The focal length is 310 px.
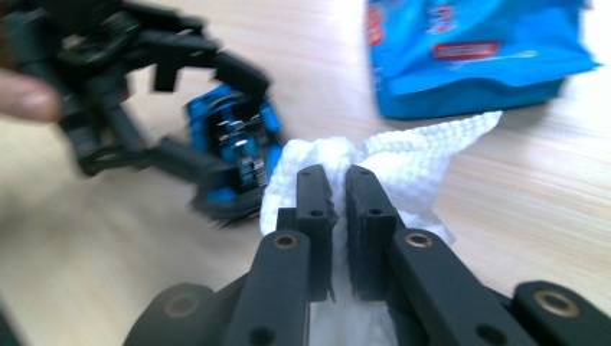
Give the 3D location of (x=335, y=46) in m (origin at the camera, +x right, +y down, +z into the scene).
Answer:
(0.029, -0.121, 0.301)

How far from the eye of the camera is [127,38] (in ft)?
0.583

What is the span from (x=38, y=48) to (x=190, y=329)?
0.169 meters

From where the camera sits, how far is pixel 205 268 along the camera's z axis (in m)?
0.180

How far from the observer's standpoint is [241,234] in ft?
0.623

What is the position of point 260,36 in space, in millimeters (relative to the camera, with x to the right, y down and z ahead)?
(-50, -150, 347)

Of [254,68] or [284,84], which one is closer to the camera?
[254,68]

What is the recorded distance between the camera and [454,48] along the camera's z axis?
191mm

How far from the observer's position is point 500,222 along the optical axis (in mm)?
162

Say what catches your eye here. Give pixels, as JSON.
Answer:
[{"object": "crumpled white wipe", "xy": [409, 153]}]

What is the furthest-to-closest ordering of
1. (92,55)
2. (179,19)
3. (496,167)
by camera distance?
(179,19), (496,167), (92,55)

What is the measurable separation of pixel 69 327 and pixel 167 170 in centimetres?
10.7

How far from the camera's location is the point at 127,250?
0.199 metres

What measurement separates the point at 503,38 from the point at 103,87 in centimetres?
22.8

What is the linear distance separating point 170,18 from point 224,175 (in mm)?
116

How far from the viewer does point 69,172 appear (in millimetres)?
263

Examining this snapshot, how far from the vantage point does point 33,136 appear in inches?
12.30

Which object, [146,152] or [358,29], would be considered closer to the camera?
[146,152]
